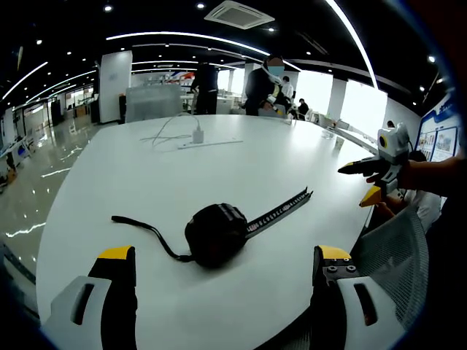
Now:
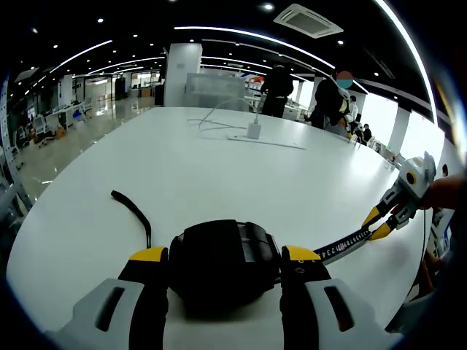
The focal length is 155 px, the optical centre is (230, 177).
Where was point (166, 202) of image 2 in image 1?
[157, 211]
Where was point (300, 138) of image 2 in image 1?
[237, 132]
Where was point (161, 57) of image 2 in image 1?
[93, 70]
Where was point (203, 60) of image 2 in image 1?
[133, 66]
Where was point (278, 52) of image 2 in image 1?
[207, 47]
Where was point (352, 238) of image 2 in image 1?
[294, 200]
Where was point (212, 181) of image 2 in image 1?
[182, 187]
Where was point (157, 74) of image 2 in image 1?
[90, 89]
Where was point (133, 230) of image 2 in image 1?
[145, 238]
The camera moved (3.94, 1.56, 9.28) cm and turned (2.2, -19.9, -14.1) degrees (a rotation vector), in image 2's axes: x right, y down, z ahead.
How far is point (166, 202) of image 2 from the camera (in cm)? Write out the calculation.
In image 1: (157, 211)
Lens distortion: too large to triangulate
Estimated depth: about 21.5 cm
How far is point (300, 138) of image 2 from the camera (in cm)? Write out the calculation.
In image 1: (237, 132)
Lens distortion: too large to triangulate
Estimated depth: about 65.5 cm
